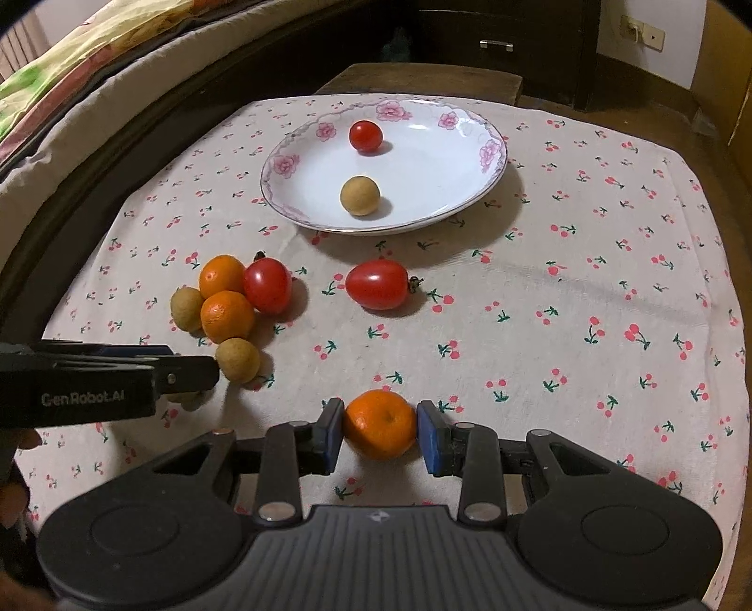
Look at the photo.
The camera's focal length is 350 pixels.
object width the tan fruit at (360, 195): 2.7 centimetres
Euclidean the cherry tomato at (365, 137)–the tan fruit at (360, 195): 8.4 centimetres
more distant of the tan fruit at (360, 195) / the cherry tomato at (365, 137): the cherry tomato
